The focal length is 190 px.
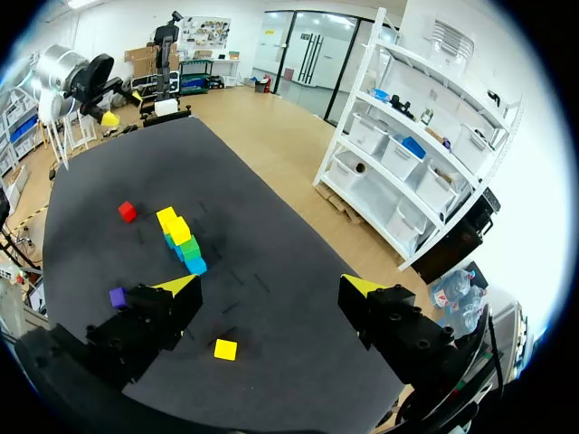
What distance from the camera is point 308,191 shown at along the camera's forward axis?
165.0cm

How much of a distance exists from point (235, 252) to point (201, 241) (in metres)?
0.07

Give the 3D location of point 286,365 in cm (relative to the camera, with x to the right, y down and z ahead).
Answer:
(1.5, 25.4, 23.7)

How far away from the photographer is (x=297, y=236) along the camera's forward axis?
0.42 metres

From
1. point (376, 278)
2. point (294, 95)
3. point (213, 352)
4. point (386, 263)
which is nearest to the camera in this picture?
point (213, 352)

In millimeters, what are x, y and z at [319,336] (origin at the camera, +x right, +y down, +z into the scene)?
(75, 225, 281)

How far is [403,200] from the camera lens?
1.28 metres

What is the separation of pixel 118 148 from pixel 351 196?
1.53 m

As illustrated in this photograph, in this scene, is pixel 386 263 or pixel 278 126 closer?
pixel 386 263

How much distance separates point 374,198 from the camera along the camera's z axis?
152.4cm

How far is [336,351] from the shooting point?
264 mm

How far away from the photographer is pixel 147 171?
451 millimetres

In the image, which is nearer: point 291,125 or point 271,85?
point 291,125

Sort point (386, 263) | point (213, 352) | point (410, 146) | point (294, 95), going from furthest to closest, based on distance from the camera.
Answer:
1. point (294, 95)
2. point (386, 263)
3. point (410, 146)
4. point (213, 352)

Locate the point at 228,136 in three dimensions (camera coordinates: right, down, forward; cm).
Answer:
(-54.9, -82.9, 198.7)

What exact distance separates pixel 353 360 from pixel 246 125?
2.49 meters

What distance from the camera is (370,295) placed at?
0.251 feet

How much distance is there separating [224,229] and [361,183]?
1.53 metres

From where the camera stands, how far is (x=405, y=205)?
1.25 m

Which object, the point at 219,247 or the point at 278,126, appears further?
the point at 278,126

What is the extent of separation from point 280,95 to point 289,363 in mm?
4127

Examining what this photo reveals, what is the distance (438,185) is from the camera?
35.60 inches

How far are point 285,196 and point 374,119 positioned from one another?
0.98m
